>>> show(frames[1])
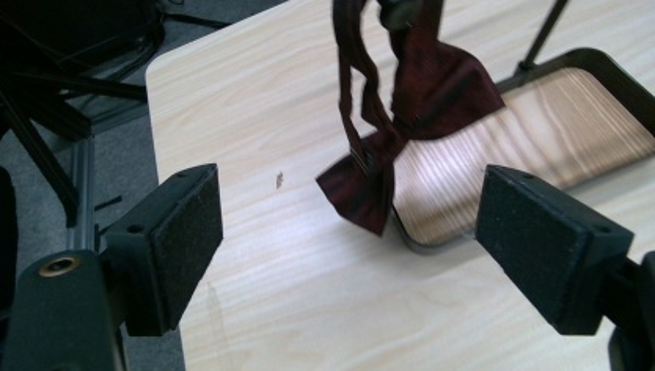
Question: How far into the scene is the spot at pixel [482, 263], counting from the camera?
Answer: The camera's distance to the spot at pixel [482, 263] comes out to 24.4 centimetres.

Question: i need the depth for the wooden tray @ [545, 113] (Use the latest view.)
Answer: The wooden tray @ [545, 113] sits 26.8 centimetres from the camera.

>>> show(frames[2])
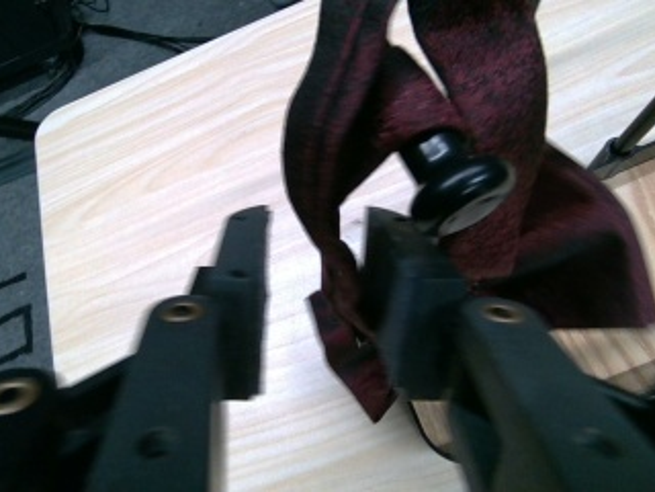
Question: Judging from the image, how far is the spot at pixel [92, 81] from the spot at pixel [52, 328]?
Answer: Straight-line distance, the spot at pixel [92, 81] to the spot at pixel [52, 328]: 118.3 centimetres.

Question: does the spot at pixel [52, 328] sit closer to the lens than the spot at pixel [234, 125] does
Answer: Yes

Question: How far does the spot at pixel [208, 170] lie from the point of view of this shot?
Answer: From the viewpoint of this photo, the spot at pixel [208, 170] is 29.5 centimetres away.

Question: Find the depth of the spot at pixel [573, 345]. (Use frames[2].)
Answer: The spot at pixel [573, 345] sits 21.4 centimetres from the camera.

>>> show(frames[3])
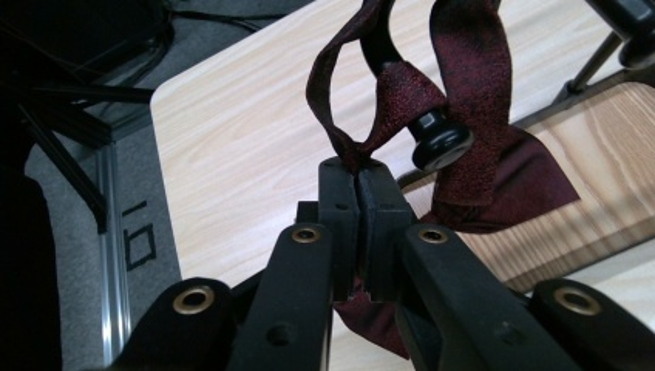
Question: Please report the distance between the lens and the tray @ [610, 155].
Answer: Looking through the camera, the tray @ [610, 155] is about 22.1 centimetres away.

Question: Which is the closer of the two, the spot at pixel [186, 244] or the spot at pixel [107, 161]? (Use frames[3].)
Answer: Weighing the spot at pixel [186, 244] against the spot at pixel [107, 161] for camera distance, the nearer is the spot at pixel [186, 244].

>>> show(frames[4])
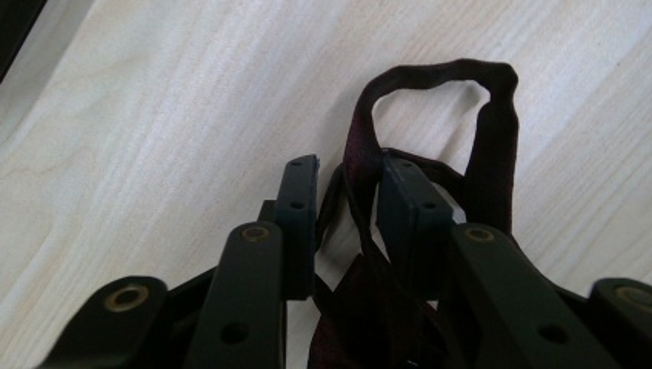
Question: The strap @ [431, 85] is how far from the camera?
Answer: The range from the camera to the strap @ [431, 85] is 11.0 centimetres.

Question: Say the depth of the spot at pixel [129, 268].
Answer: The camera sees the spot at pixel [129, 268] at a depth of 12.5 centimetres.

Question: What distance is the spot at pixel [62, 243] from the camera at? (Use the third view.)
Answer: In camera coordinates, the spot at pixel [62, 243] has a depth of 112.8 centimetres.

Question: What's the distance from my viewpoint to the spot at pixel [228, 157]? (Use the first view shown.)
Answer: Seen from the camera, the spot at pixel [228, 157] lies at a depth of 32.2 centimetres.

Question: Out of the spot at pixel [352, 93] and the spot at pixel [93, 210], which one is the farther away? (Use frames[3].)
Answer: As for the spot at pixel [352, 93] and the spot at pixel [93, 210], the farther away is the spot at pixel [93, 210].

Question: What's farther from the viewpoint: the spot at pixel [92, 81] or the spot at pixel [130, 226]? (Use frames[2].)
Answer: Ranking the spot at pixel [92, 81] and the spot at pixel [130, 226] by depth, the farther comes out as the spot at pixel [92, 81].

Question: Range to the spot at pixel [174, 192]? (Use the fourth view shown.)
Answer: The camera sees the spot at pixel [174, 192] at a depth of 12.1 centimetres.

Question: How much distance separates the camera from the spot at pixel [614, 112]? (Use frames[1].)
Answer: From where the picture was taken, the spot at pixel [614, 112] is about 25.8 centimetres away.

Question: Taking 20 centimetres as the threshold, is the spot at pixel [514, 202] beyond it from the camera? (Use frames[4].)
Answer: No

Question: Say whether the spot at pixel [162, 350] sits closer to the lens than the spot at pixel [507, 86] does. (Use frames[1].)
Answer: No

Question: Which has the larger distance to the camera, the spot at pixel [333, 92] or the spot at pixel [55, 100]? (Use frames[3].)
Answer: Of the spot at pixel [333, 92] and the spot at pixel [55, 100], the more remote from the camera is the spot at pixel [55, 100].

